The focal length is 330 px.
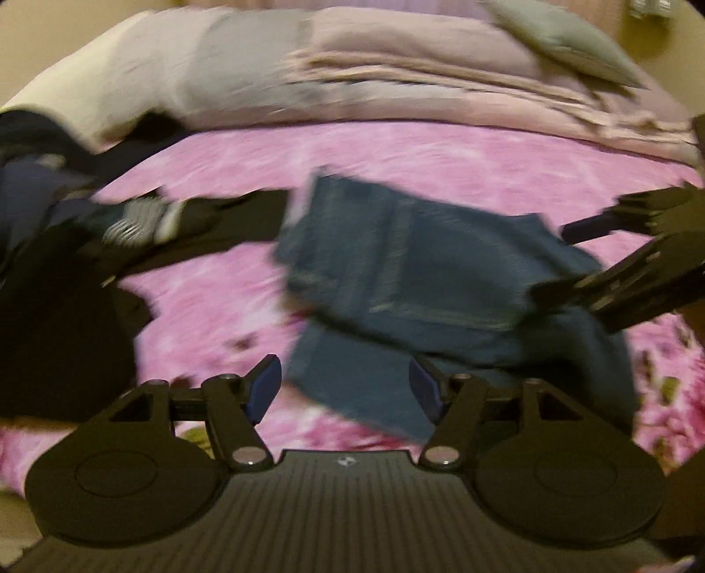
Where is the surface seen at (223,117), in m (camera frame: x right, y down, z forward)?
(-0.265, -0.333, 0.571)

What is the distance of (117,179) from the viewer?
21.19 inches

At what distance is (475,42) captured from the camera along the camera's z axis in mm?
515

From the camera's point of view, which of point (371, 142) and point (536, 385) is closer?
point (536, 385)

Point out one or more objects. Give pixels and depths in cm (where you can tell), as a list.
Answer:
- pink bedspread (211, 308): 38.6 cm
- grey pillow (568, 39)

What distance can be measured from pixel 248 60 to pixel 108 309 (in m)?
0.523

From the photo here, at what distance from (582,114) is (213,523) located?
0.902m

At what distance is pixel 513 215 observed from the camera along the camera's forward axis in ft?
1.542

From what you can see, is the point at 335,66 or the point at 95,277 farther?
the point at 335,66

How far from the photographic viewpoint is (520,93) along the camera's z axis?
0.558 meters

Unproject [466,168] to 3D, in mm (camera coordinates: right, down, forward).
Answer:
(202, -197, 528)

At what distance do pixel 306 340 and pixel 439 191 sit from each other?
0.313 metres

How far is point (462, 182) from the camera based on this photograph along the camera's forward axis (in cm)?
50.7

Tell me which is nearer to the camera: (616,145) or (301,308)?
(301,308)

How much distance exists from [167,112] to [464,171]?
62.4 cm

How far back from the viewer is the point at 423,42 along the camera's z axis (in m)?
0.496

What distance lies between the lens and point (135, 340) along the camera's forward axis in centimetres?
35.3

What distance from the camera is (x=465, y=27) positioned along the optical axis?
539 millimetres
